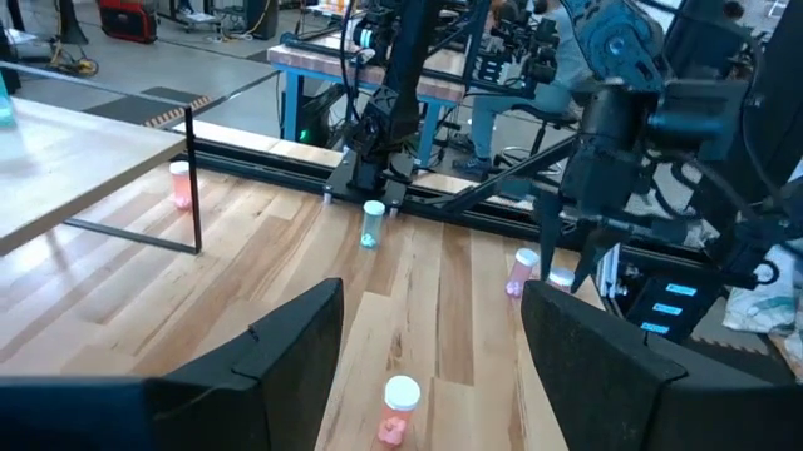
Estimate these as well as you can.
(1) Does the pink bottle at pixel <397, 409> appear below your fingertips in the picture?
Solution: yes
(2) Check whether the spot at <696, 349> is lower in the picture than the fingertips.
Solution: yes
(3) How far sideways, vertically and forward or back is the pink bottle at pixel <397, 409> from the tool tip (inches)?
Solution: 1 to the left, then 7 down, then 5 forward
